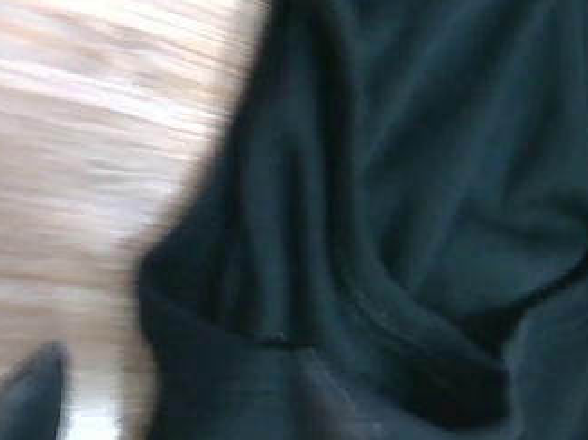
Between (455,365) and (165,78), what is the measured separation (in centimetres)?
10.2

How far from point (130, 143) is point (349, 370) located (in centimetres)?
7.6

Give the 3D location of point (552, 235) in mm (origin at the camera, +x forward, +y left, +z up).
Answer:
(218, -75, -5)

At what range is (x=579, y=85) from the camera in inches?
8.66

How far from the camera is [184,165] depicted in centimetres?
15.7

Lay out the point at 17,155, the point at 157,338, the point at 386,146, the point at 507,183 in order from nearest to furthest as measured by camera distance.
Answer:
the point at 17,155 < the point at 157,338 < the point at 386,146 < the point at 507,183

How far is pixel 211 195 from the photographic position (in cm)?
16.0

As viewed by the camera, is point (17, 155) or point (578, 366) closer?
point (17, 155)

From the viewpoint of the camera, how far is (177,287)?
0.516 feet

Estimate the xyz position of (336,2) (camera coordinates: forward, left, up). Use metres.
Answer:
(0.157, -0.008, 0.046)

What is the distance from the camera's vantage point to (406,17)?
0.18 m

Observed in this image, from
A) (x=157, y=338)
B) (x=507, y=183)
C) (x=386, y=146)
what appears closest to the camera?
(x=157, y=338)

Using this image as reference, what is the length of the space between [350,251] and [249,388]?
1.54 inches

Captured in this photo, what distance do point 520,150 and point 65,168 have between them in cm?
13.0

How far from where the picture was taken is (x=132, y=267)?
5.98 inches

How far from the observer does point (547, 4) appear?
0.687 ft

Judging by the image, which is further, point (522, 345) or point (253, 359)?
point (522, 345)

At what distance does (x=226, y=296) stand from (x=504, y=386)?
78mm

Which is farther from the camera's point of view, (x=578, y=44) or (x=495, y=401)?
(x=578, y=44)

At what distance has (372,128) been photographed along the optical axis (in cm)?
17.3

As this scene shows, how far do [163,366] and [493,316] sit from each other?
0.10 meters

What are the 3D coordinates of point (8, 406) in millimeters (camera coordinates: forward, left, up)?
(101, 43, -28)

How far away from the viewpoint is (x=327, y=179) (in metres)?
0.16
